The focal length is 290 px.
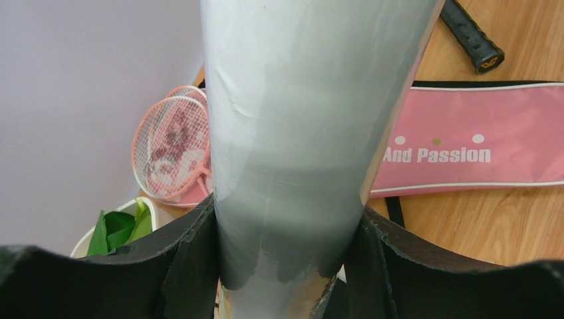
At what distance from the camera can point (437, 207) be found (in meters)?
0.309

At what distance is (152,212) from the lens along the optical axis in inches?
17.90

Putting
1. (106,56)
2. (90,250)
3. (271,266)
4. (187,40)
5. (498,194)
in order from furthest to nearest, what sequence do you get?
(187,40) → (106,56) → (90,250) → (498,194) → (271,266)

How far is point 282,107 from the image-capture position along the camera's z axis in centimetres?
6.4

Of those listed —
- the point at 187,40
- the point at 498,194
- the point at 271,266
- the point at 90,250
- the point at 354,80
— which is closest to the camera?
the point at 354,80

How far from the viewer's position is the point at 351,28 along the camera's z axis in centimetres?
5.5

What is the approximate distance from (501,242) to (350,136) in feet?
0.942

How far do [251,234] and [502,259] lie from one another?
283mm

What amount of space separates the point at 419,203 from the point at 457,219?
4.0 cm

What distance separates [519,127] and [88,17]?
671 mm

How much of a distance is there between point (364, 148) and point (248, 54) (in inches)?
1.42

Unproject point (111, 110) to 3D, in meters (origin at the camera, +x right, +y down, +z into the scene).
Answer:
(-0.358, -0.105, 0.581)

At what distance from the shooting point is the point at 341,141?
0.226 feet

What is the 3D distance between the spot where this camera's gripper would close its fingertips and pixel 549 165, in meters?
0.256

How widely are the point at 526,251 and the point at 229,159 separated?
30.5cm

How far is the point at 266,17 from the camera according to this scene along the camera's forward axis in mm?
56

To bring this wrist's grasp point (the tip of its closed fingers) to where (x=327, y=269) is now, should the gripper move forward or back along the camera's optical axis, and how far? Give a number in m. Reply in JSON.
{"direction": "back", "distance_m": 0.044}

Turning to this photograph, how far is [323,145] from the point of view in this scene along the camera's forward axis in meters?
0.069

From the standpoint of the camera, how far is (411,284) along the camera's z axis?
0.062 meters

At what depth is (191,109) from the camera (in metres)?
0.555

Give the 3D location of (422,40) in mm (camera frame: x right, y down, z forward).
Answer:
(30, -27, 63)

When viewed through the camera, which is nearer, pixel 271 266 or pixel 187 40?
pixel 271 266

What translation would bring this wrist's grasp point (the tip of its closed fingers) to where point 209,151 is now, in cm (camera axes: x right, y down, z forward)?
(-13.3, -3.7, 34.7)

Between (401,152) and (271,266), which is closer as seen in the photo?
(271,266)

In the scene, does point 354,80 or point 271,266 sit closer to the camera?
point 354,80

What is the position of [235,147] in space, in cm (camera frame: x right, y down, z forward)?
(-1.3, -0.4, 7.5)

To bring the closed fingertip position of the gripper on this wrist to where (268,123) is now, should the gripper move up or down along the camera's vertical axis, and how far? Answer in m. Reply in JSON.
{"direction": "up", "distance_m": 0.027}
